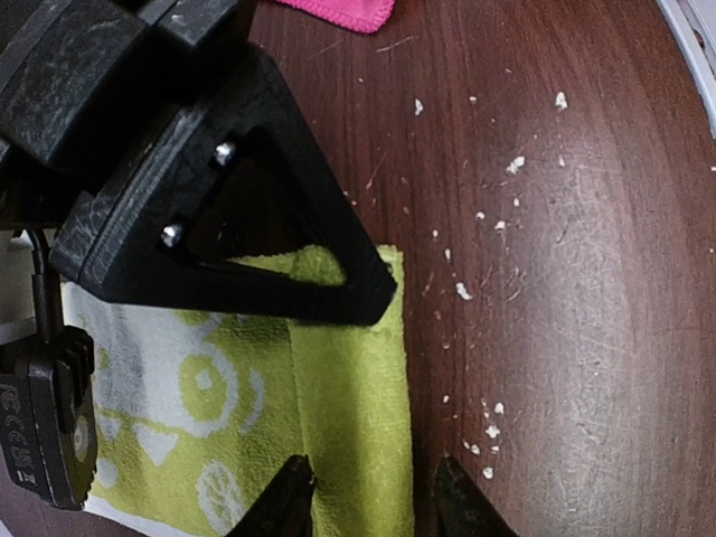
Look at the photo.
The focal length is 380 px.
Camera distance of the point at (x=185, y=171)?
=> approx. 6.8 centimetres
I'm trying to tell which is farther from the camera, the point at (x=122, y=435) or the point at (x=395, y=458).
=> the point at (x=122, y=435)
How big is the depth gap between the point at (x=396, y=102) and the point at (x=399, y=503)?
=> approx. 2.6 centimetres
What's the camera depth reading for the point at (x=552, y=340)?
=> approx. 11.0 centimetres
